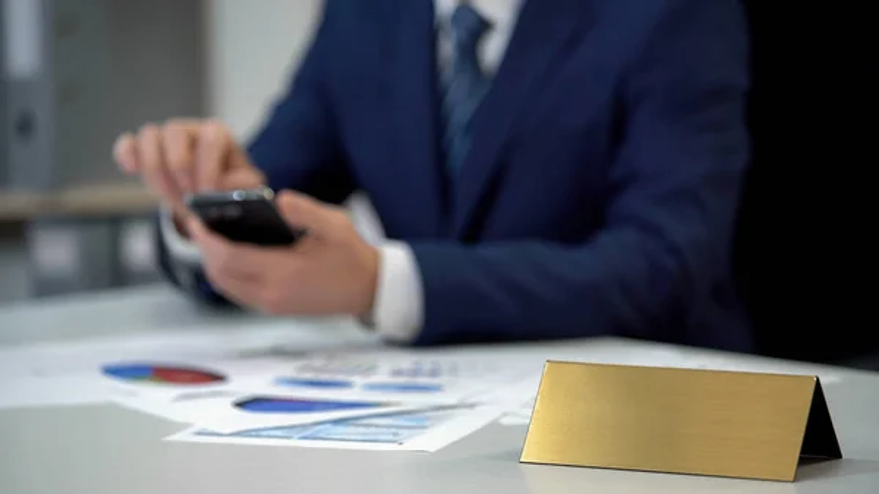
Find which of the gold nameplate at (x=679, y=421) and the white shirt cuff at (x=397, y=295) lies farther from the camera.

The farther one is the white shirt cuff.

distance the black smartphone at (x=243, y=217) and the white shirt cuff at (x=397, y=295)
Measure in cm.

Roughly 15.8 cm in a straight line.

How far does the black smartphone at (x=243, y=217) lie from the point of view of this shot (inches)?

59.3 in.

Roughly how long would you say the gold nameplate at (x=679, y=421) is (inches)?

I'd put the gold nameplate at (x=679, y=421) at 7.2 in.

